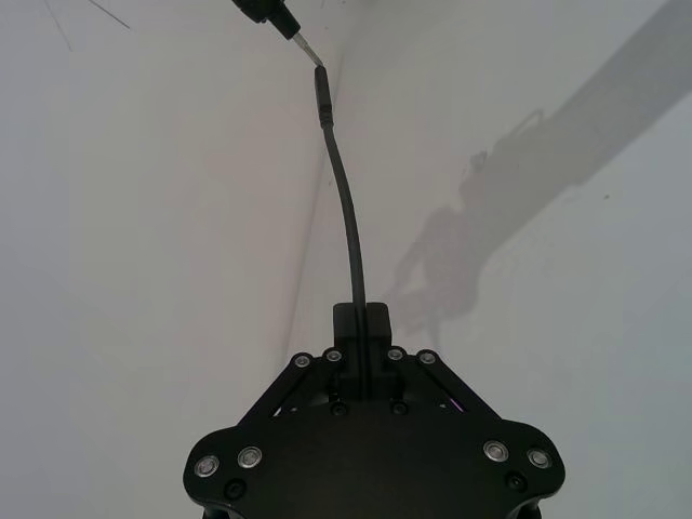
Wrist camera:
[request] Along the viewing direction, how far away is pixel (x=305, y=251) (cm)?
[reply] 71.2 cm from the camera.
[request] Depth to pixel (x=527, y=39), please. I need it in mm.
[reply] The depth is 434 mm.
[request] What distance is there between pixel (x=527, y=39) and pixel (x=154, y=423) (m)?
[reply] Roughly 0.570 m.
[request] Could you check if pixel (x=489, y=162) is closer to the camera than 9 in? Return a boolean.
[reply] False
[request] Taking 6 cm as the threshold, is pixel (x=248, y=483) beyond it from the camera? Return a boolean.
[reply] True
